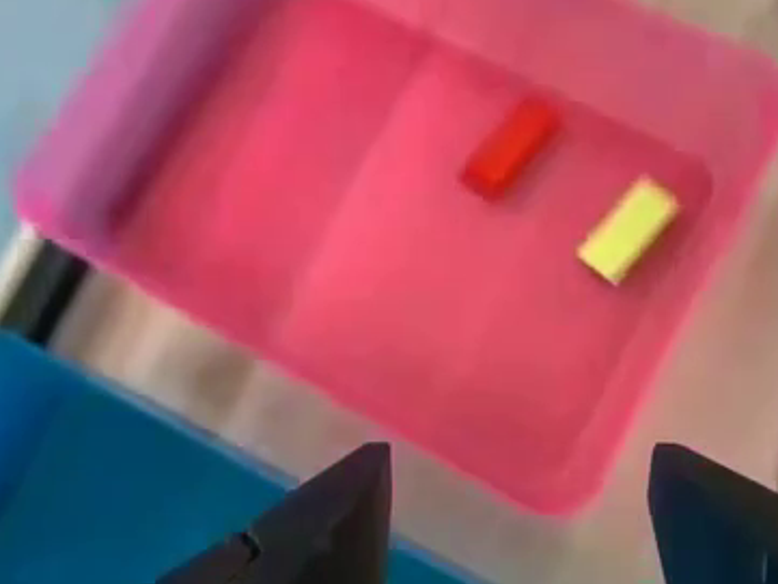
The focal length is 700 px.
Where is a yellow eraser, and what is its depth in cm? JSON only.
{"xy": [634, 223], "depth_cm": 31.0}
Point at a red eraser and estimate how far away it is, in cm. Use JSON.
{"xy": [524, 132], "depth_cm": 32.1}
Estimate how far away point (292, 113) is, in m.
0.340
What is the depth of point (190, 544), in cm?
30.9
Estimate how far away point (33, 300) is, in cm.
32.1
